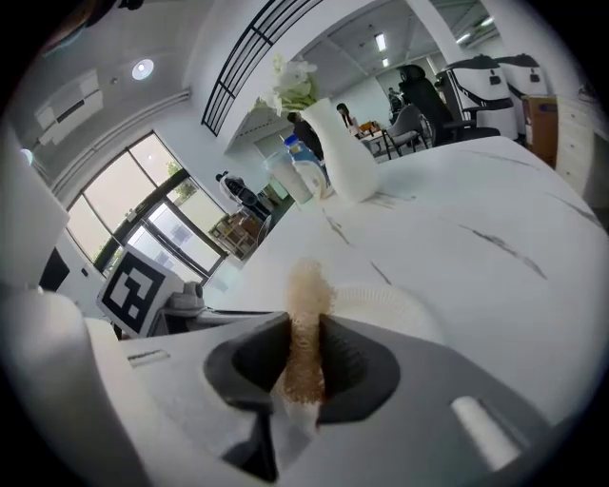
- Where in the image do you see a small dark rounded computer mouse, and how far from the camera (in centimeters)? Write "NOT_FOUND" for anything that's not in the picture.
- NOT_FOUND
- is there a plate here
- yes
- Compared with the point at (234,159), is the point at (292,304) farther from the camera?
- no
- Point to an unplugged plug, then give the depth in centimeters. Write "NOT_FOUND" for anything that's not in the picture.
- NOT_FOUND
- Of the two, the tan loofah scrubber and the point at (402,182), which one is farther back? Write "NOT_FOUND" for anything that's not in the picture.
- the point at (402,182)
